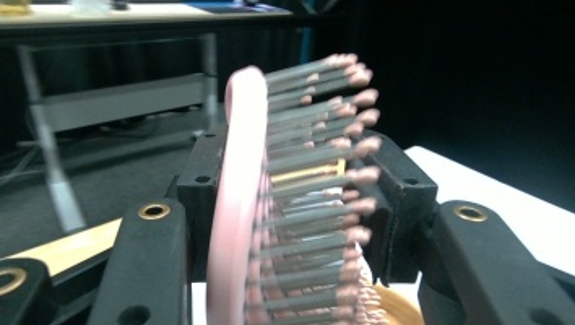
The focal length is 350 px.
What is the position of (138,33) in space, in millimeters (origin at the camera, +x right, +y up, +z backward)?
(-396, 344, -915)

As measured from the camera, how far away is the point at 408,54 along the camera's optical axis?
4.072 ft

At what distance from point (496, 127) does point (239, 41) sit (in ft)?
5.320

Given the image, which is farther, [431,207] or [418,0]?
[418,0]

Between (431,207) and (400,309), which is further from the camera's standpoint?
(400,309)

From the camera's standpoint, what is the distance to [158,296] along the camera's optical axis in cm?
5.2

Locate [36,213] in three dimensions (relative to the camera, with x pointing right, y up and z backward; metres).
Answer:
(-0.995, -0.203, -1.319)

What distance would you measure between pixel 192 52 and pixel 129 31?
1.076 meters

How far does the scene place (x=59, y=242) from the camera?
33.4 centimetres

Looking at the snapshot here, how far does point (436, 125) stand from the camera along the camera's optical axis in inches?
47.37

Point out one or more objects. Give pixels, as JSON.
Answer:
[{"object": "brush", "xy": [247, 244]}]

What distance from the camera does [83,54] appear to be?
1.585 metres

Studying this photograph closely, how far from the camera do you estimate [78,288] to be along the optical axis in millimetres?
63

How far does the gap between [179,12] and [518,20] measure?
962 mm

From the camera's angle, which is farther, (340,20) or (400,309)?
(340,20)

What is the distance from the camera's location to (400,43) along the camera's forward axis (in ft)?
4.136

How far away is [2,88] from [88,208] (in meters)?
0.620

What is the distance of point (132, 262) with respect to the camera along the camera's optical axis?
0.058 meters
